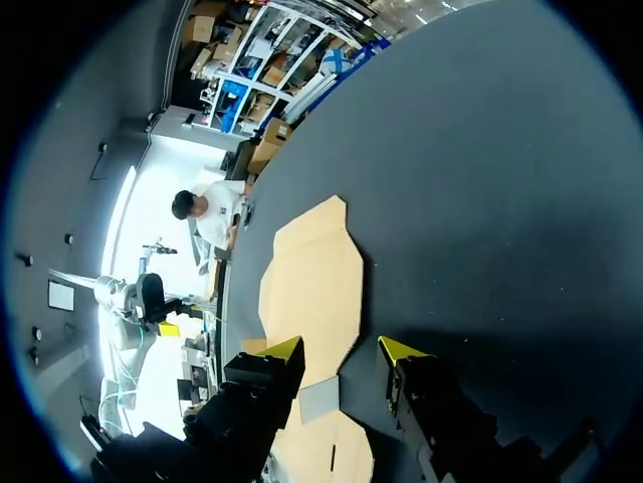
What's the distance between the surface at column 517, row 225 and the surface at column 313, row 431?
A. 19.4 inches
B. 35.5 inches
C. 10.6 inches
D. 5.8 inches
C
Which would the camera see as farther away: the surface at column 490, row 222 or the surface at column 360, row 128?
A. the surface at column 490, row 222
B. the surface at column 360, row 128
B
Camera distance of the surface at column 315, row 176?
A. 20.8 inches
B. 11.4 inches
B
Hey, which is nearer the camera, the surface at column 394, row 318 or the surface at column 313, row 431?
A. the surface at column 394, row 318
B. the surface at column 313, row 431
A
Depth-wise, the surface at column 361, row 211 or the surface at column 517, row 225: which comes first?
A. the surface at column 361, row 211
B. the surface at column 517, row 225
B
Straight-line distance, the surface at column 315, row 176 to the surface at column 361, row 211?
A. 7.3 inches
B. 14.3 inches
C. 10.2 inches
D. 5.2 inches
D
